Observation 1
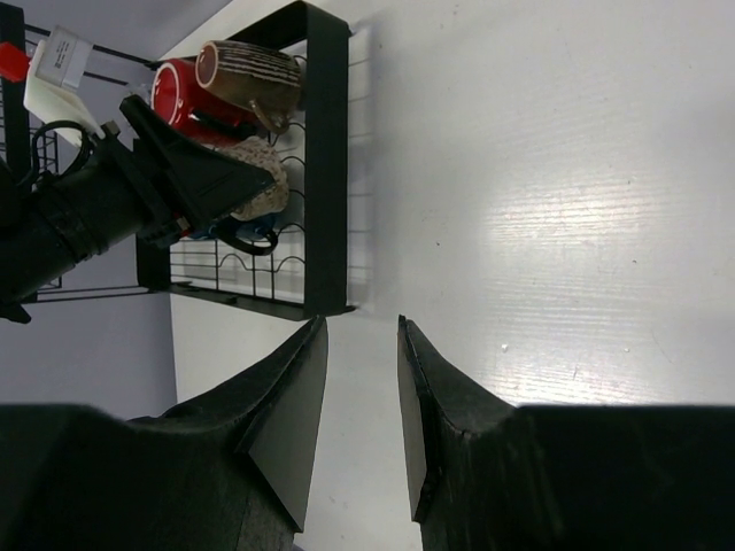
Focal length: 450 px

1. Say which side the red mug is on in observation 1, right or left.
left
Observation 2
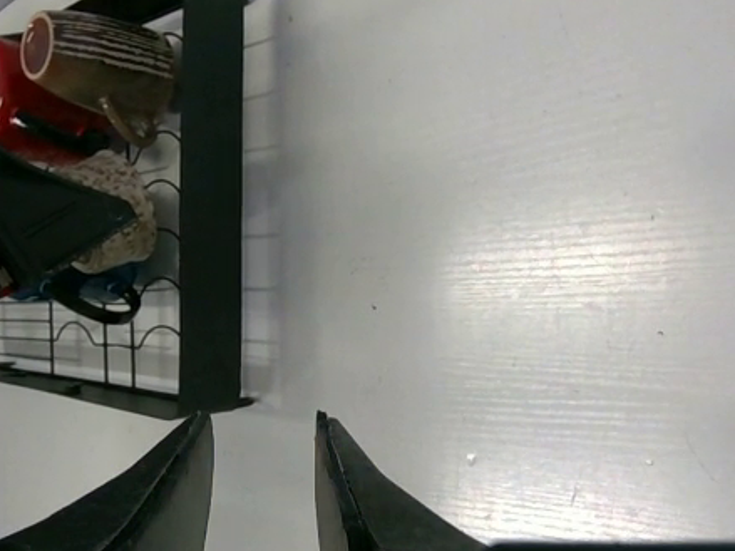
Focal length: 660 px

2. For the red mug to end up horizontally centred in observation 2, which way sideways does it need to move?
right
